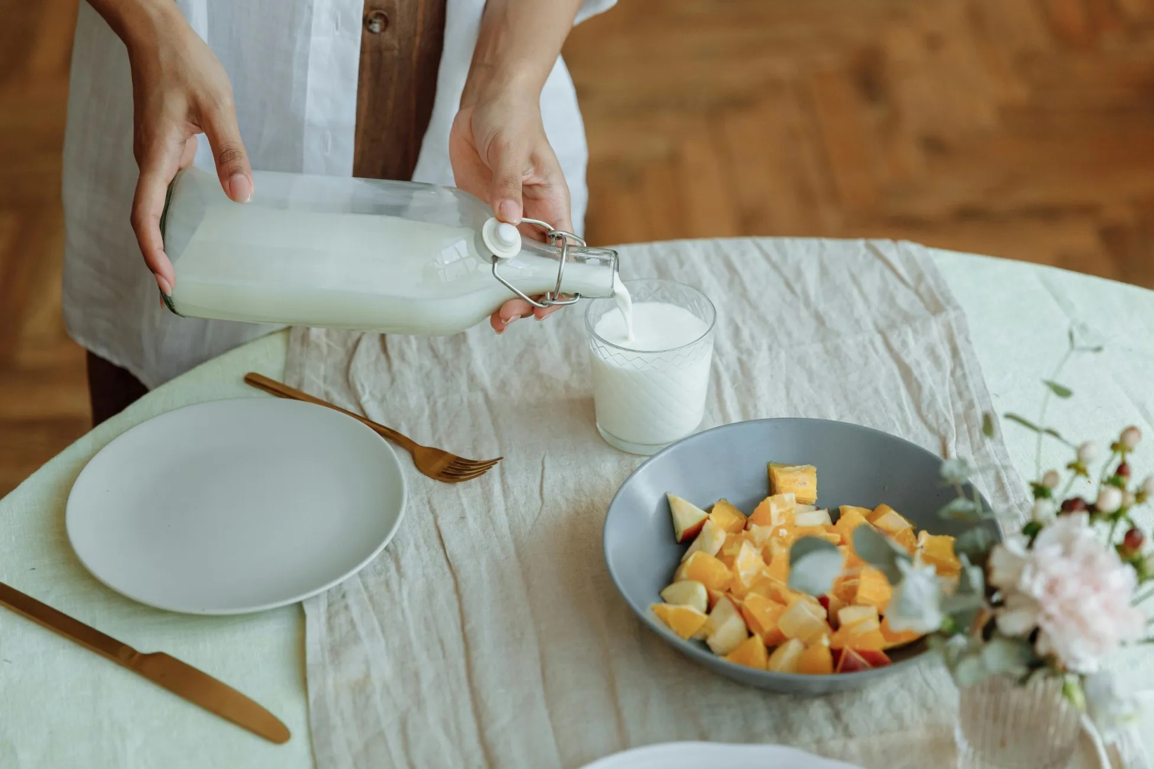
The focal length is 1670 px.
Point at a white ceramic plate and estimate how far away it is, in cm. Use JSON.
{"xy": [234, 506], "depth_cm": 106.0}
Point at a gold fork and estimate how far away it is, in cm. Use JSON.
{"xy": [420, 454], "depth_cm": 110.1}
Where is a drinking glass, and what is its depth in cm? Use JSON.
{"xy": [650, 376], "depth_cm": 107.8}
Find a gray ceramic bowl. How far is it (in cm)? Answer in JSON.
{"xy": [745, 484], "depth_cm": 105.4}
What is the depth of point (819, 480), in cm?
105.2
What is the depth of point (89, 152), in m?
1.283
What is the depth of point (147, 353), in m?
1.314
